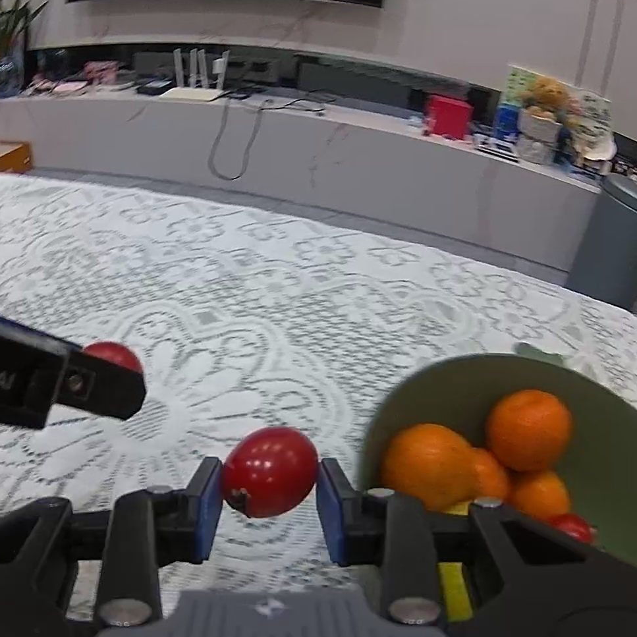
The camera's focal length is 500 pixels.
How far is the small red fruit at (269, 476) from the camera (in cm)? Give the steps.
Real span ≈ 2.7 cm
Edges: (269, 427), (269, 516)
Apparent span = 516 - 427 = 89 px
Depth = focal length * real span / apparent span = 500 * 2.7 / 89 = 15.2 cm
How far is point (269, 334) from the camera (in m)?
0.382
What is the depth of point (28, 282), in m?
0.412
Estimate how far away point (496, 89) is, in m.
1.391
